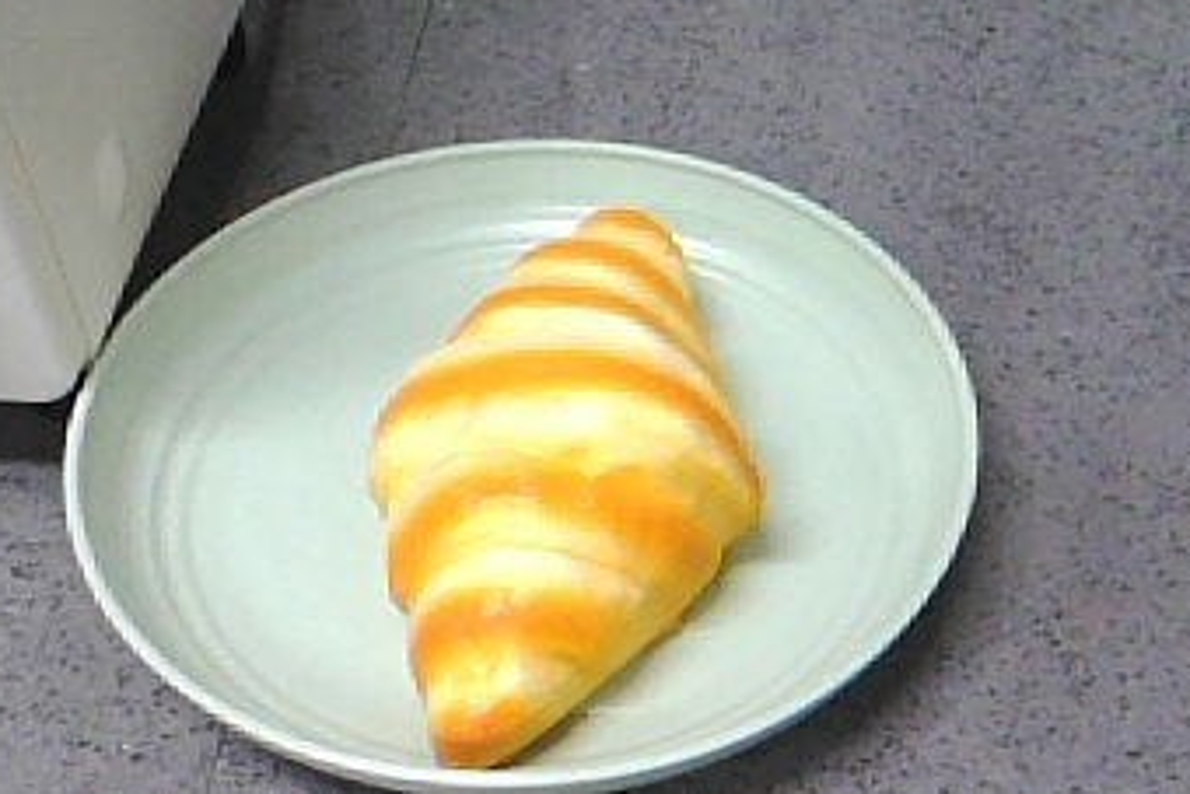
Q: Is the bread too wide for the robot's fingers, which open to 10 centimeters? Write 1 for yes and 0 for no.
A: 0
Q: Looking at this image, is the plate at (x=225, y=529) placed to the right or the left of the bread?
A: Left
